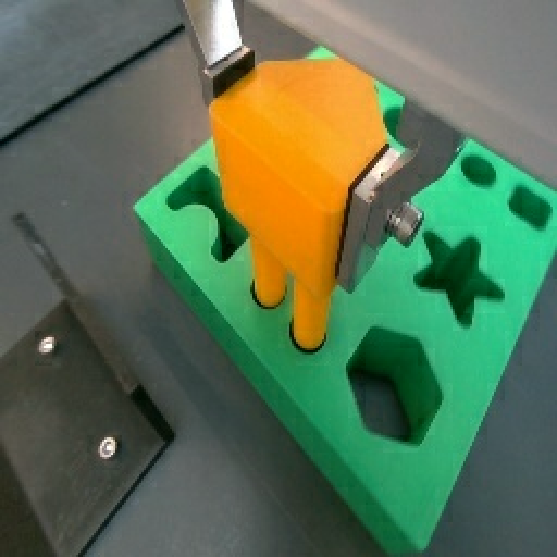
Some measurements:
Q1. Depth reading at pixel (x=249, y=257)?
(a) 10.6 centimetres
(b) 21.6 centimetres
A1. (b) 21.6 centimetres

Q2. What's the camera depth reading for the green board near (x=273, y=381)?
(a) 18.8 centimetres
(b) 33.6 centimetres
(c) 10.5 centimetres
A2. (a) 18.8 centimetres

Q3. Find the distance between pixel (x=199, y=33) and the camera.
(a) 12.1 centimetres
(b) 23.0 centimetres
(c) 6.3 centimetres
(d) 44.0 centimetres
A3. (a) 12.1 centimetres

